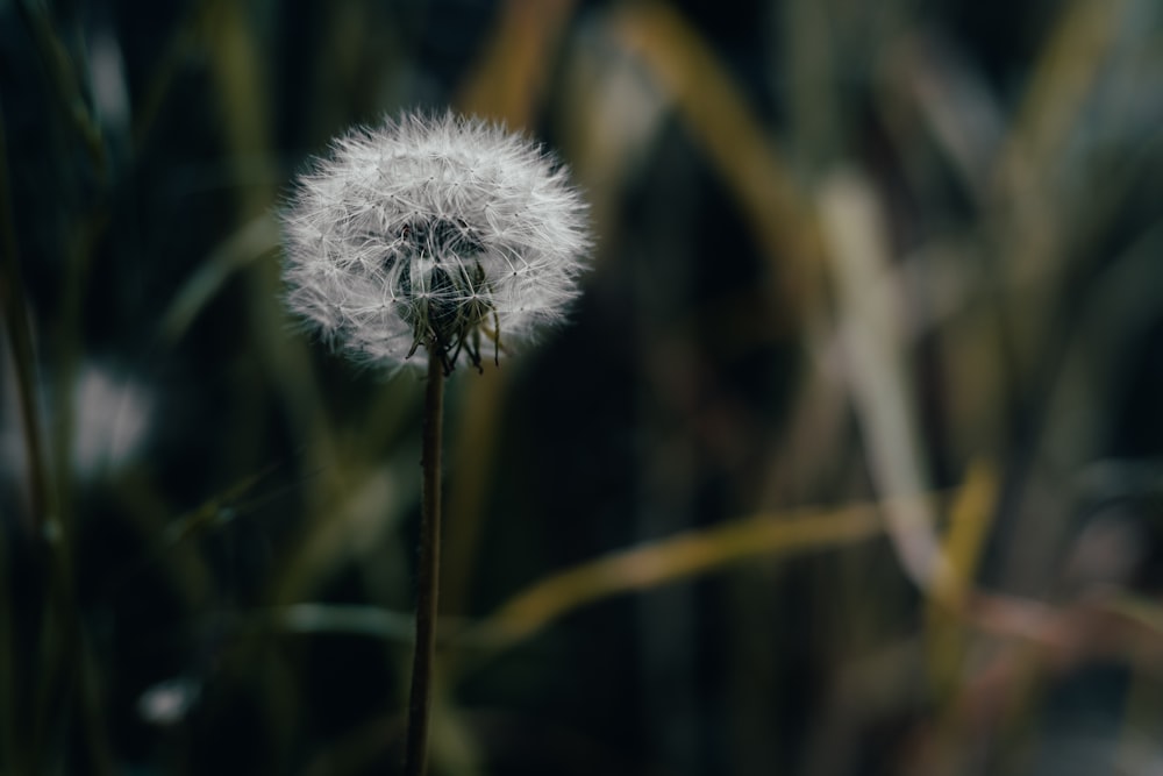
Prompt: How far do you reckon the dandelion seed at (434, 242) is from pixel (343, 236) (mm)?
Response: 14 millimeters

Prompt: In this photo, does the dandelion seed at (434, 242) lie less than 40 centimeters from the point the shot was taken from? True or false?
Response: true

